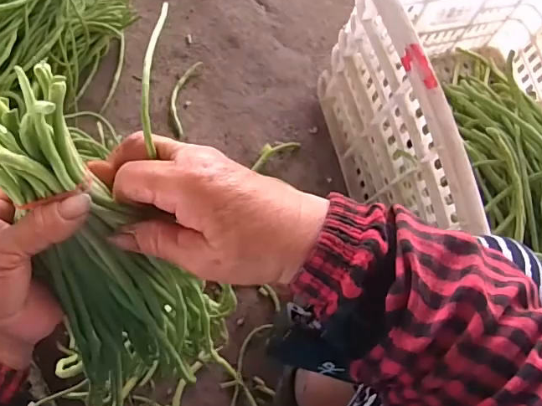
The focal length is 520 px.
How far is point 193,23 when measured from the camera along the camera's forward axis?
819 mm

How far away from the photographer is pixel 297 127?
0.803 meters

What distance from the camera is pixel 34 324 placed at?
0.264 metres

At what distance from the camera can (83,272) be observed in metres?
0.285

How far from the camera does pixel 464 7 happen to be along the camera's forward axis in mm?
695

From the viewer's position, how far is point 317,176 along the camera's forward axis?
788 mm

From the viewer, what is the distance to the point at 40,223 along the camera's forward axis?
0.803 feet
